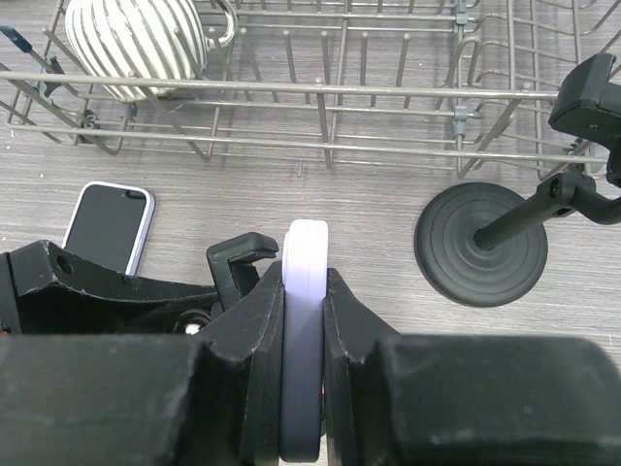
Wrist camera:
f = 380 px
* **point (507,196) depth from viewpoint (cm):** 33.1
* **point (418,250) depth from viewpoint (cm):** 33.4
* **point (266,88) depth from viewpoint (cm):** 20.8
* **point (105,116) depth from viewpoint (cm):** 39.8
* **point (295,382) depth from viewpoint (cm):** 10.3
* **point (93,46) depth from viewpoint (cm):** 26.7
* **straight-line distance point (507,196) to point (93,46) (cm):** 34.8
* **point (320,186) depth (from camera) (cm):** 36.3
